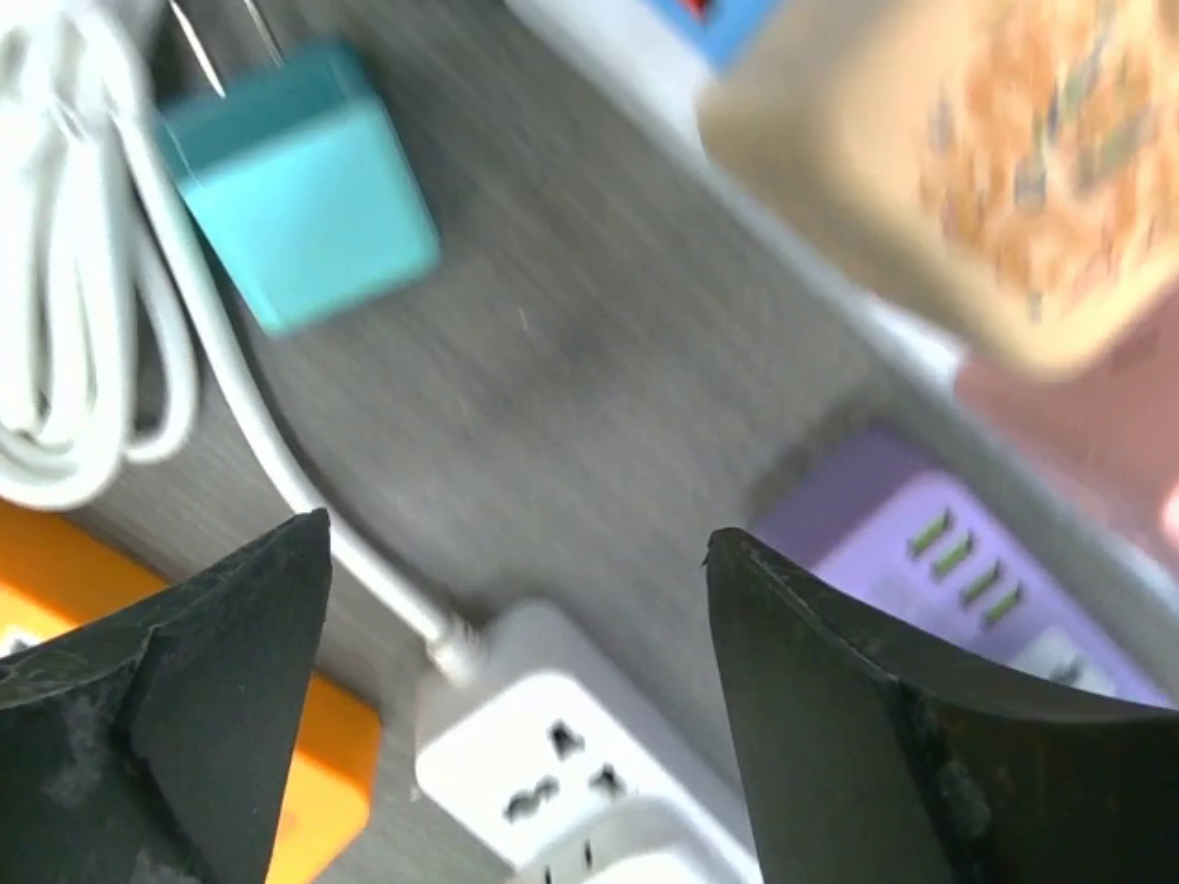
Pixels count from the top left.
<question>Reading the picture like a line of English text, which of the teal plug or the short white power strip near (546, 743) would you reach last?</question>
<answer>the short white power strip</answer>
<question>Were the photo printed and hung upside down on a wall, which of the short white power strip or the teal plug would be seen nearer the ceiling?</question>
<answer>the short white power strip</answer>
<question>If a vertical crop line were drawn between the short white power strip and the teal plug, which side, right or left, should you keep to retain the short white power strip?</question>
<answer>right</answer>
